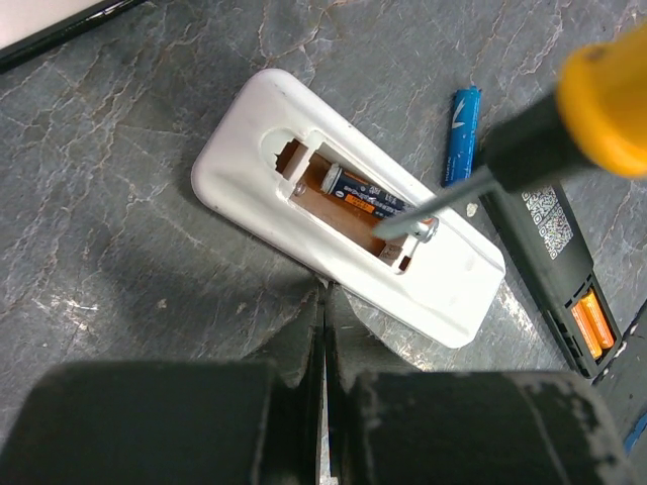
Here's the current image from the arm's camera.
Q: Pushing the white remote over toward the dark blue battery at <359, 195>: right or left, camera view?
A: Right
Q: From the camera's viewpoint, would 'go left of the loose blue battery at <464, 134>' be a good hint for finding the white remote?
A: Yes
